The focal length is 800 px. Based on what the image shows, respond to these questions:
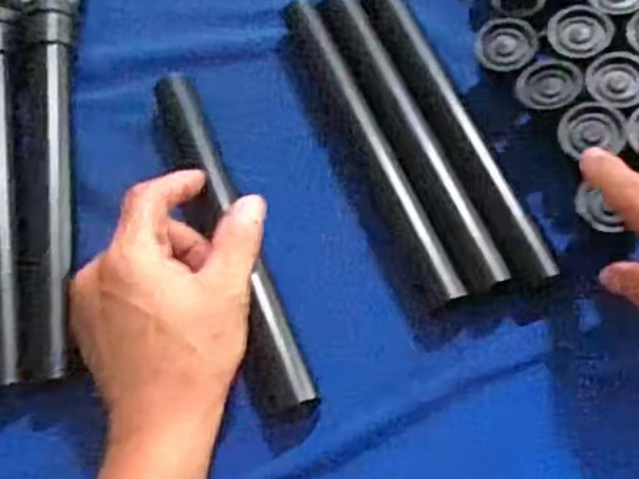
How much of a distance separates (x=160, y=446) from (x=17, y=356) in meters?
0.125

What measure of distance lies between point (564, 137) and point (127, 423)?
25.9cm

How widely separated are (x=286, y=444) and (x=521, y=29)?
0.259 meters

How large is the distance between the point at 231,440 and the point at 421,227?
0.145m

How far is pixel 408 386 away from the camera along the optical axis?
408 millimetres

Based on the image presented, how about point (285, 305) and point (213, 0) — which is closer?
point (285, 305)

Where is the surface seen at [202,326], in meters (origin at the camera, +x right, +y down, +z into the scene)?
(-0.052, 0.041, 0.392)

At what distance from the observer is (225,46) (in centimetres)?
51.3

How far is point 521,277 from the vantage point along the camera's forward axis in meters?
0.401

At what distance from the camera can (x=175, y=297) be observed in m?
0.393

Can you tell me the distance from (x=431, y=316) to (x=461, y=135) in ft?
0.337

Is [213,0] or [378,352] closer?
[378,352]

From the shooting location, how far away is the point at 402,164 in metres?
0.440

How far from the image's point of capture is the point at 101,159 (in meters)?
0.491

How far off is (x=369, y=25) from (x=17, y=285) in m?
0.247

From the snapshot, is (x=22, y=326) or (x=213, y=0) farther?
(x=213, y=0)

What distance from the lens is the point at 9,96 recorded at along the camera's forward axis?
0.518 m

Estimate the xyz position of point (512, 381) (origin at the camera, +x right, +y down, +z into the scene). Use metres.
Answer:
(0.099, 0.072, 0.396)

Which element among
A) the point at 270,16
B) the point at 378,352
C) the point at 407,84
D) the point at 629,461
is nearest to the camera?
the point at 629,461

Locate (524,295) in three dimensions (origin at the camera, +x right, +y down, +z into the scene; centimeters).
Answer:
(10.7, 2.9, 40.0)

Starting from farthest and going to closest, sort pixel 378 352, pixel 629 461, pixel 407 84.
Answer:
pixel 407 84 → pixel 378 352 → pixel 629 461

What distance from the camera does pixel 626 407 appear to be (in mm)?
376

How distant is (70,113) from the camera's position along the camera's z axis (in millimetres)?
511
